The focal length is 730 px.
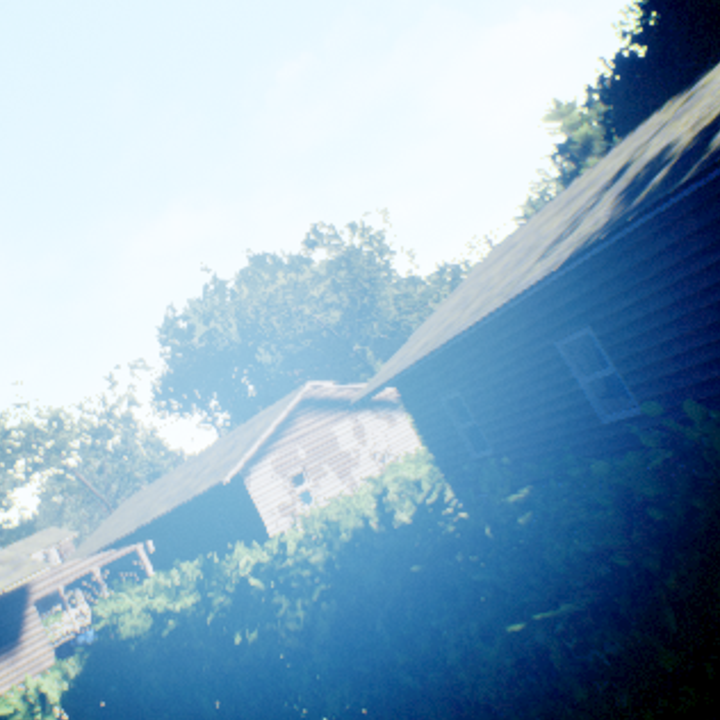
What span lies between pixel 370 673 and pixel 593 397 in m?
9.54

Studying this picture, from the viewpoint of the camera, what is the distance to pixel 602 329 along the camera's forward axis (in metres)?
12.6

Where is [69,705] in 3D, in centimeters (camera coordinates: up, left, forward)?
(-715, 607, 1463)

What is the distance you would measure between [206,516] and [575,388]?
2136 centimetres

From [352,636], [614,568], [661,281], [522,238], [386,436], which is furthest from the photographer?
[386,436]

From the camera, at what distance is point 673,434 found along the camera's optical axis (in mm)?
2853

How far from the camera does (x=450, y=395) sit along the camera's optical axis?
17.8m

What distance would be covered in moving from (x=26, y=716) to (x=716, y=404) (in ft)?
44.5

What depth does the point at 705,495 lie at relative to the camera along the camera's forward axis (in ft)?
9.02

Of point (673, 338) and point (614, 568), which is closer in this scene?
point (614, 568)

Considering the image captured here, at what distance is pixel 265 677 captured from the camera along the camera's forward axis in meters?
7.55

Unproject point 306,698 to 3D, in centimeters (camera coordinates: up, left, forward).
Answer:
(-306, 55, 681)

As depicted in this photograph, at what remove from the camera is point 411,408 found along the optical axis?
65.6 ft

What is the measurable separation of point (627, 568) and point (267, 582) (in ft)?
12.3

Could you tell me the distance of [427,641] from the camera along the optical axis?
14.2 ft

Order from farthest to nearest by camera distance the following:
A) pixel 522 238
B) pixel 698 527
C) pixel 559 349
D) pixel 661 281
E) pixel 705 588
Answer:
pixel 522 238 > pixel 559 349 > pixel 661 281 > pixel 705 588 > pixel 698 527

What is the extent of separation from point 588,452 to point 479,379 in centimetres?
290

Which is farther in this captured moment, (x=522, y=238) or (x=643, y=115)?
(x=643, y=115)

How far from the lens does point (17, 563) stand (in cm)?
2472

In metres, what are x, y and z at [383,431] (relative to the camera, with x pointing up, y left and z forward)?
(-3.30, -0.81, 35.05)

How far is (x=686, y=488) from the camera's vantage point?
2.78 m

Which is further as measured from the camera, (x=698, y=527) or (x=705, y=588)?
(x=705, y=588)

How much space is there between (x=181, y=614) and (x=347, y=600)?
483 cm
